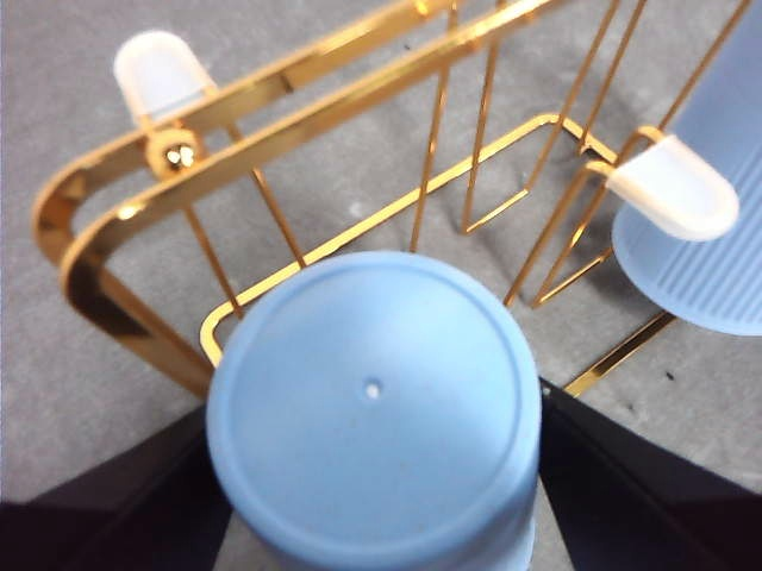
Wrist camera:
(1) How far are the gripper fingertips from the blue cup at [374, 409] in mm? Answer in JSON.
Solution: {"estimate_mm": 46}
